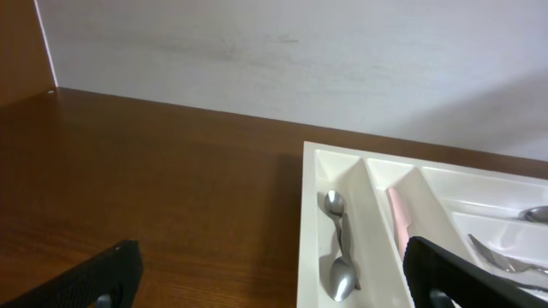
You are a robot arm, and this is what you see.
Estimate, in the real 3D scene, the distance from the point at (497,188) to the point at (413,127).

~8.4 inches

Compared with the point at (33,93), is the point at (204,216) farther from the camera? (Y/N)

N

how far is the point at (430,76) from the point at (204,216) in real life

~19.5 inches

What is the distance between the camera and the point at (302,67)?

~22.1 inches

Is the point at (268,225) or the point at (497,188) the nearer one?

The point at (268,225)

How far does the point at (430,76) lie from the point of view of this shot?

~21.3 inches

